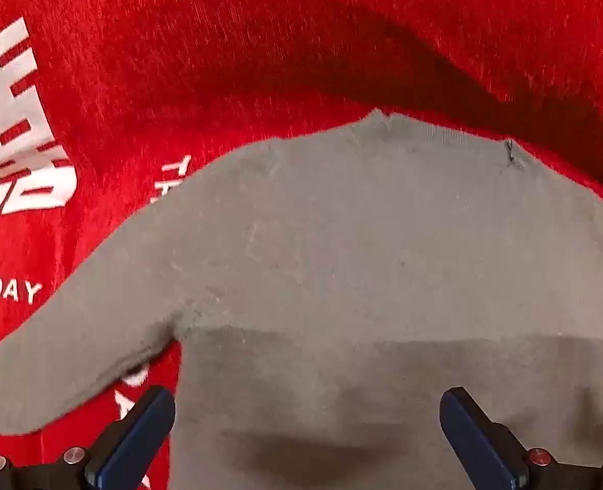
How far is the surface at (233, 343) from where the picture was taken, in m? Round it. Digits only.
0.19

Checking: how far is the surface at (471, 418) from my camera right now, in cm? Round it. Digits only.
8

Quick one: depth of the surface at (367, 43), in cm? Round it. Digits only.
21

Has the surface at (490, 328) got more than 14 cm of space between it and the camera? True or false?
True

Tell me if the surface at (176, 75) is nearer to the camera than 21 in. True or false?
True

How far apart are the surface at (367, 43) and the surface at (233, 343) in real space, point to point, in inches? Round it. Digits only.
9

